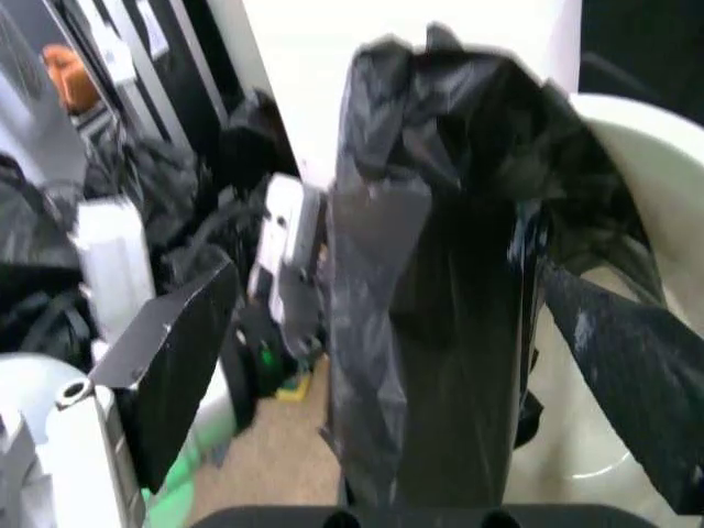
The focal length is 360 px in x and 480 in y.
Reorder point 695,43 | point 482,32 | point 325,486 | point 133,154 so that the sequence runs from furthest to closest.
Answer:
point 133,154 > point 325,486 > point 482,32 > point 695,43

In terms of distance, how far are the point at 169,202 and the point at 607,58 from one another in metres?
0.901

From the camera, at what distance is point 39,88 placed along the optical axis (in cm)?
134.5

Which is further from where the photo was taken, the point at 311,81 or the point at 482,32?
the point at 311,81

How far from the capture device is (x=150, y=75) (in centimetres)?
98.8

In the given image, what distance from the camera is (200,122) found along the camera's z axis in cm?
111.7

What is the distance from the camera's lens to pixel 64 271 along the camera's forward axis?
27.66 inches

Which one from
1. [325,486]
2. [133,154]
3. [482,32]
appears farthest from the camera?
[133,154]

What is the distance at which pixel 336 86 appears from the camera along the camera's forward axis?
2.131ft

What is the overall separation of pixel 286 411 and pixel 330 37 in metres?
0.512

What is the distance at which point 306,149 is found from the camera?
81.8 cm

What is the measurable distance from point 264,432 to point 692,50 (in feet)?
2.261

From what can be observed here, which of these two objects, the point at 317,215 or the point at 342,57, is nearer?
the point at 317,215

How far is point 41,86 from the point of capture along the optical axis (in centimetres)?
135.6

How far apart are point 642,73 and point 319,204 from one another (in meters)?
0.327

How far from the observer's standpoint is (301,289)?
221 mm

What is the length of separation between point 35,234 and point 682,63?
985 mm

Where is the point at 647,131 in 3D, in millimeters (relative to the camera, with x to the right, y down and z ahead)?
(171, -57, 200)

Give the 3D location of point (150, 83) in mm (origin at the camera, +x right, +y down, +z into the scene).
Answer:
(-554, -385, 993)

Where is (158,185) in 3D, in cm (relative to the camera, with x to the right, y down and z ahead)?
(-47.5, -15.2, 89.3)

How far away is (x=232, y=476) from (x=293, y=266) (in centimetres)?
53.2

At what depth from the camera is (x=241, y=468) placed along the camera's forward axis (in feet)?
2.089
